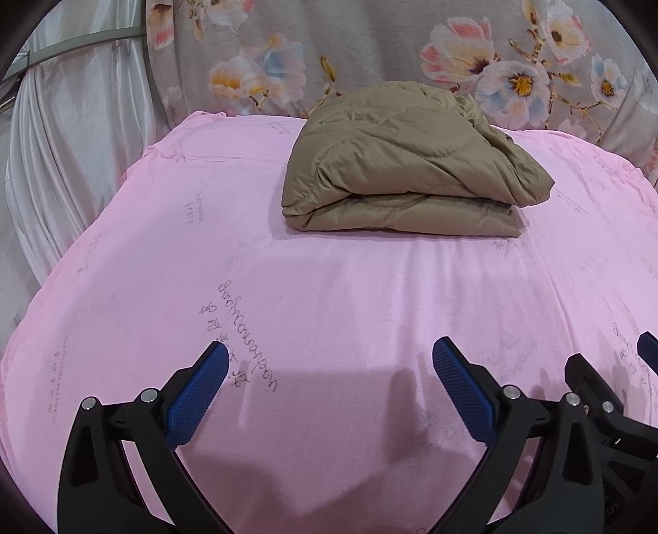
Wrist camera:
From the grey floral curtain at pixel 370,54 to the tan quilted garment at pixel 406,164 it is 45 cm.
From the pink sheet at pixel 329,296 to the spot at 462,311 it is 9 cm.
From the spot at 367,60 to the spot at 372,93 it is 26 cm.
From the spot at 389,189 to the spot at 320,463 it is 19 cm.
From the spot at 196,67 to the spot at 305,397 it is 77 cm.
